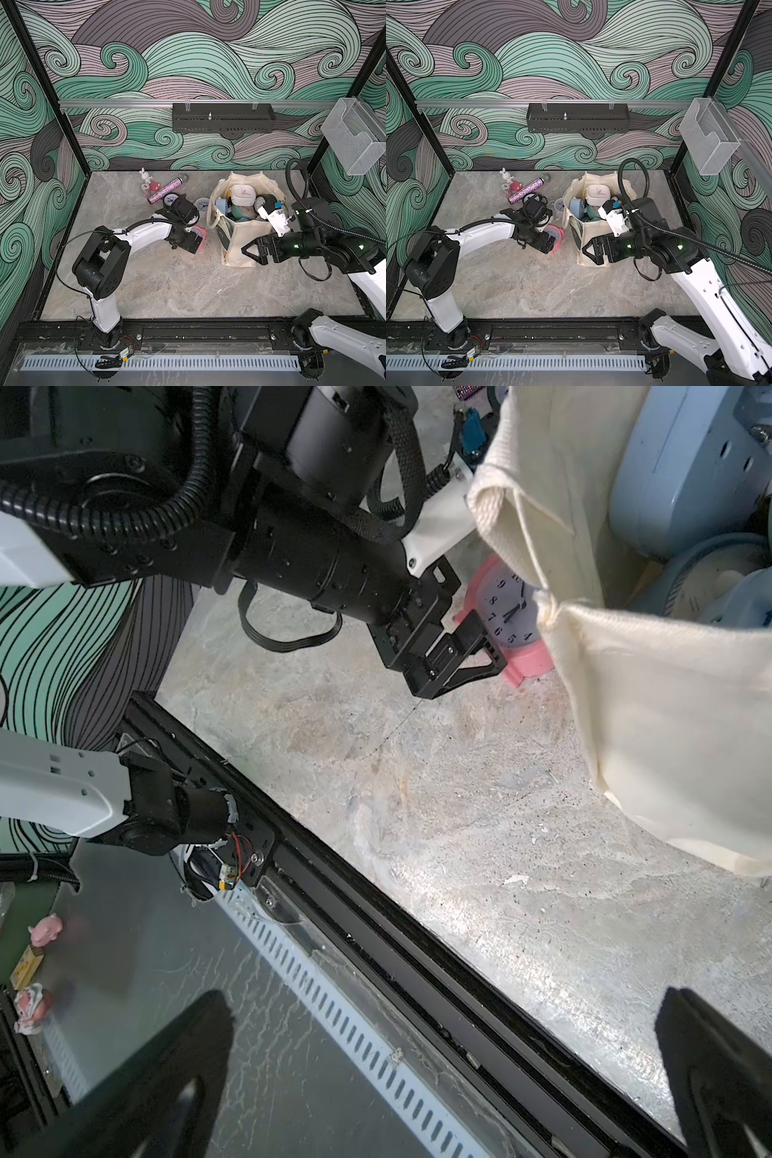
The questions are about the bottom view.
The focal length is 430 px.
Question: Estimate the distance that separates the point at <187, 700> and the clock at pixel <510, 613>. Report lengths in metres.
Answer: 0.492 meters

Question: From this vantage point, how far off is the clock at pixel <510, 613>? Report lengths in metres.
Answer: 0.381 meters

Question: The bag at pixel <744, 754> — depth? Report lengths in metres.
Answer: 0.124 meters

Question: Checking: how far is the point at <242, 994> from my camera right now? Report lengths in metres.
Answer: 0.517 meters

Question: How far does the point at <80, 761> lie from the point of view of this shot? Report lengths in metres.
Answer: 0.427 meters

Question: Let me know the depth of the point at <386, 533>. Report lengths in metres.
Answer: 0.255 meters

Question: Is it the point at <474, 922> or the point at <727, 454> that's farther from the camera?
Answer: the point at <474, 922>

